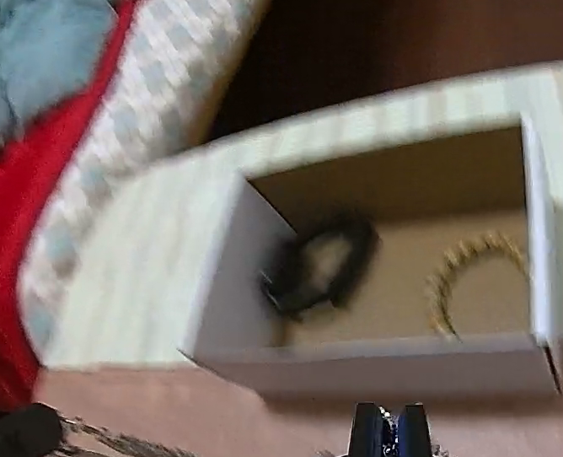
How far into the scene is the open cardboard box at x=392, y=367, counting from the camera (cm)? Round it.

The open cardboard box at x=392, y=367 has a depth from the camera of 22 cm.

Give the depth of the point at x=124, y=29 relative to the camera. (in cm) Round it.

The range from the camera to the point at x=124, y=29 is 79 cm.

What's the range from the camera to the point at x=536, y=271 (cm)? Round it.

From where the picture was taken, the point at x=536, y=271 is about 18 cm away.

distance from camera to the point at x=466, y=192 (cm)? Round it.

The distance from the camera to the point at x=466, y=192 is 29 cm.

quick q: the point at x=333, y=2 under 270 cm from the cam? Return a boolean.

true

